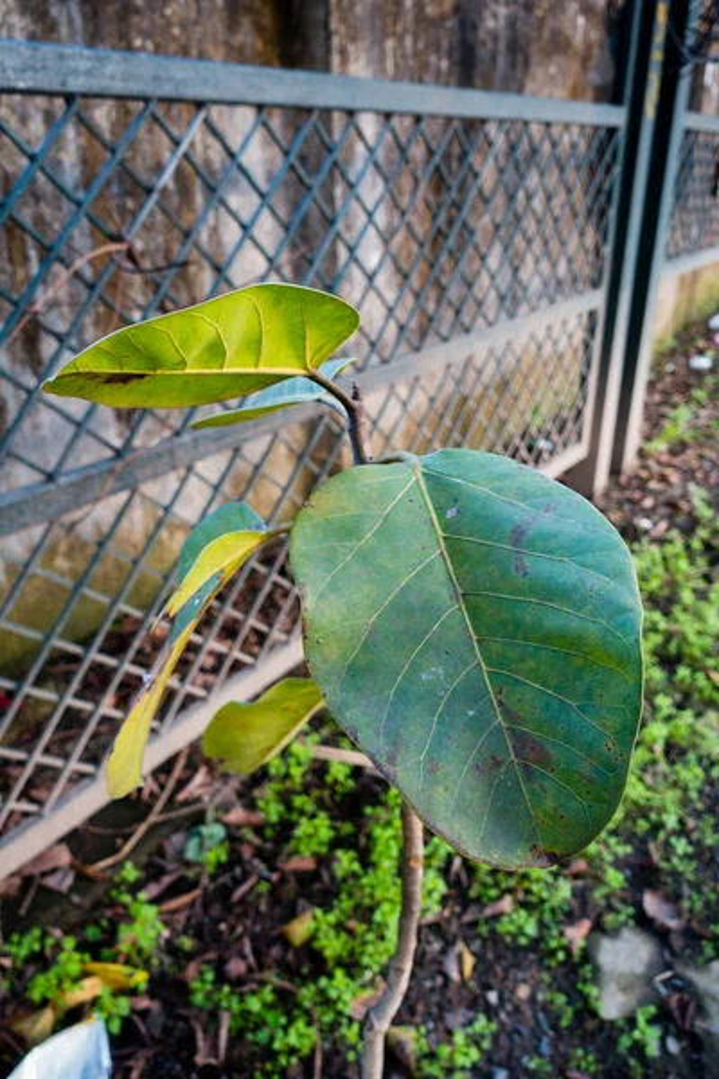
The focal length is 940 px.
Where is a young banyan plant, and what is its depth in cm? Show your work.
Location: (401, 603)
Endpoints: (175, 317), (590, 840)
Size in the image = sqrt((590 - 175)^2 + (840 - 317)^2) = 668 px
Physical size: about 24.8 cm
Depth = focal length * physical size / size in the image = 940 * 24.8 / 668 = 34.9 cm
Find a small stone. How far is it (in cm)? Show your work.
Location: (626, 971)
Endpoints: (619, 1018), (630, 928)
Size in the image = sqrt((630 - 619)^2 + (1018 - 928)^2) = 91 px
Physical size: about 8.2 cm
Depth = focal length * physical size / size in the image = 940 * 8.2 / 91 = 84.7 cm
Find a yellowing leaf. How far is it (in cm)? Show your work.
Location: (213, 349)
Endpoints: (47, 392), (356, 313)
Size in the image = sqrt((356 - 47)^2 + (392 - 313)^2) = 319 px
Physical size: about 11.9 cm
Depth = focal length * physical size / size in the image = 940 * 11.9 / 319 = 35.1 cm
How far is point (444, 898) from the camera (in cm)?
91.8
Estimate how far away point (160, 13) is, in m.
1.062
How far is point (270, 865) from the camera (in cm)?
95.4
